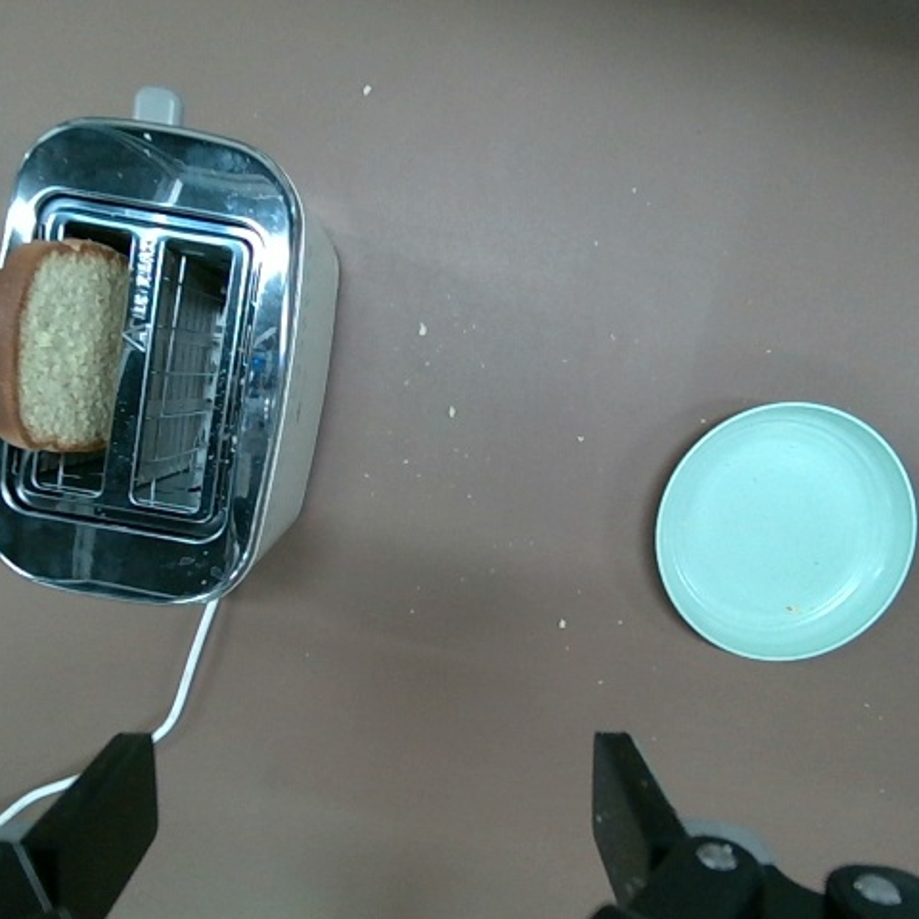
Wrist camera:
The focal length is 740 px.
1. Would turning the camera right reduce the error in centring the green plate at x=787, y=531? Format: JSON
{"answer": "yes"}
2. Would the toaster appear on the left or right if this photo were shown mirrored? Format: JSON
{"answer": "right"}
